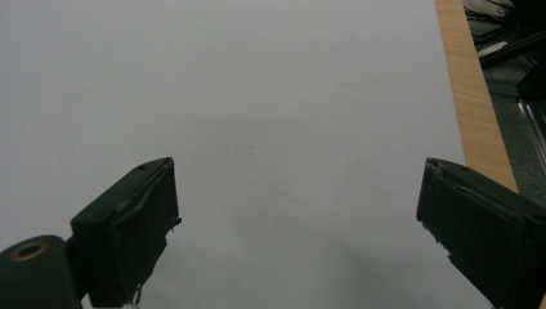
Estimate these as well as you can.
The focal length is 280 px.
closer: the spot at <231, 255> or the spot at <514, 85> - the spot at <231, 255>
the spot at <258, 111> distance to camera - 17 centimeters
the spot at <143, 295> depth estimate - 12 centimeters
depth reading for the spot at <200, 206> - 14 centimeters
the spot at <432, 151> depth from viewpoint - 16 centimeters
the spot at <122, 140> distance to camera - 16 centimeters
